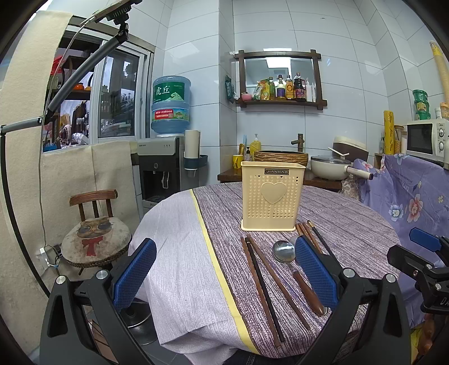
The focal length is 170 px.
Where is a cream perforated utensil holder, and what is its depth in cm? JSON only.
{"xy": [273, 196], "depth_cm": 36.0}
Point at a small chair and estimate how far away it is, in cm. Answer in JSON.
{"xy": [95, 239], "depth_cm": 47.6}
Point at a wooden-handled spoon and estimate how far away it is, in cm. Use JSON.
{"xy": [295, 273], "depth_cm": 23.8}
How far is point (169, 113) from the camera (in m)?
0.917
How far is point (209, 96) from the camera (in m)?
1.041
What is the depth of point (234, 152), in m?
1.410
